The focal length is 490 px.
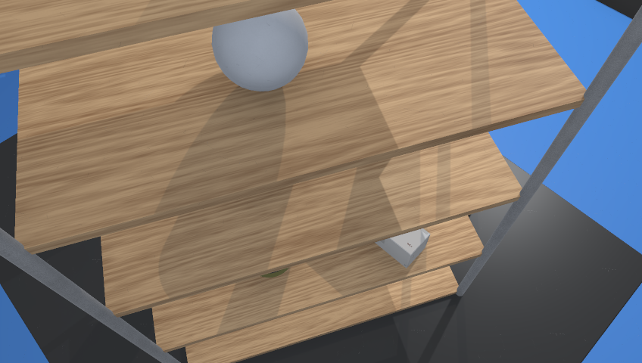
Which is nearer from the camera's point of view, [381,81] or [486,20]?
[381,81]

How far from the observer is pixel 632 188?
1609 mm

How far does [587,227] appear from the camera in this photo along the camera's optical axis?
84.4 cm

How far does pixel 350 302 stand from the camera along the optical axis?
2.544 feet

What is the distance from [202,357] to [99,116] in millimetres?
473

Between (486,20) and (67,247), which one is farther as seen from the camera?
(67,247)

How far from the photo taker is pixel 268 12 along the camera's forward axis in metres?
0.23

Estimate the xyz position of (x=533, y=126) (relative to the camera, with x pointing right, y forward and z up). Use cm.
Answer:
(75.9, 174.9, 19.6)

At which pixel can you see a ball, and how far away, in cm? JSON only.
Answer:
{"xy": [262, 50], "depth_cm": 33.9}

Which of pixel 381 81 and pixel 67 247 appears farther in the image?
pixel 67 247

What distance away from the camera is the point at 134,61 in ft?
1.36

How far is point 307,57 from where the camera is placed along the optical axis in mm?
413

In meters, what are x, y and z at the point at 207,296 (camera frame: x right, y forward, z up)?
(-0.145, 0.626, -0.148)

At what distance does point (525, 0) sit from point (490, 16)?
1.92 m

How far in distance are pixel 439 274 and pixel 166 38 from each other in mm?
565

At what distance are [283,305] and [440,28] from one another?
0.38 meters

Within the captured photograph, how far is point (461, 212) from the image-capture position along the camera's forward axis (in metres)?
0.51

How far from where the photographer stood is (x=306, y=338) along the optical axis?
0.75 m
